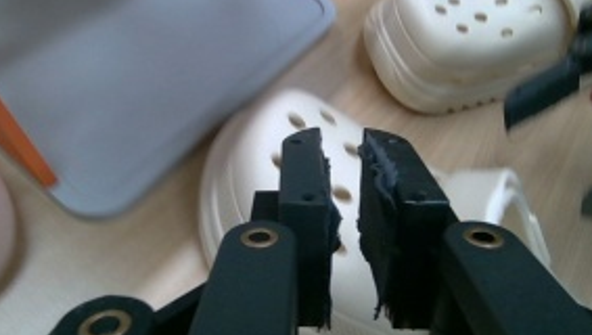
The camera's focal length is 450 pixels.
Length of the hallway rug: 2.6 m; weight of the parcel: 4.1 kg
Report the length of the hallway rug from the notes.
2.6 m
Say which is more distant from the camera: the spot at column 496, row 103 or the spot at column 247, row 283.
spot at column 496, row 103
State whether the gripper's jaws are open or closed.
The gripper is nearly closed, with only a narrow gap between its jaws.
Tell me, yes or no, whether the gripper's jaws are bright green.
No, they're black.
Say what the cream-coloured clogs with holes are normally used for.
Wearing on the feet
Depth reading at the spot seen at column 137, row 86 (inches)? Leave out the unit.
10.6
